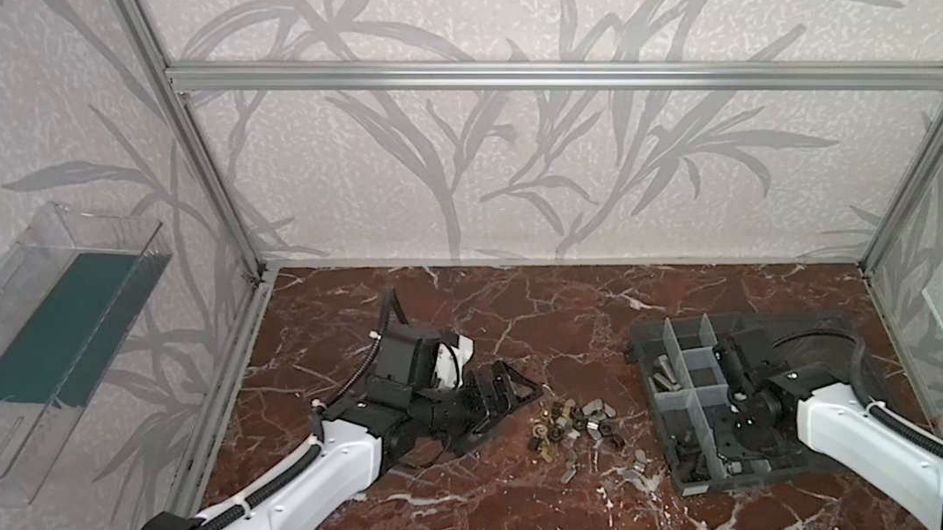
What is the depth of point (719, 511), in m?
0.93
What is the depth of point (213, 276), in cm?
115.8
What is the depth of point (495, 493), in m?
0.95
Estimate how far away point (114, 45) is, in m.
0.88
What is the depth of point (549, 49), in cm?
96.2
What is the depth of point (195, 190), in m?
1.09
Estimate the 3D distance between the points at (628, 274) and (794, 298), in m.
0.31
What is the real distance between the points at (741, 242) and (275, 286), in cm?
89.7
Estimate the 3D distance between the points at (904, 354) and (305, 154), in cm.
111.0
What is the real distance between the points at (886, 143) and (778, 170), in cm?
17.4
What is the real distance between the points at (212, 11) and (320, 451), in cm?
70.1
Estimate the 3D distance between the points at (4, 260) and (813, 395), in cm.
85.3
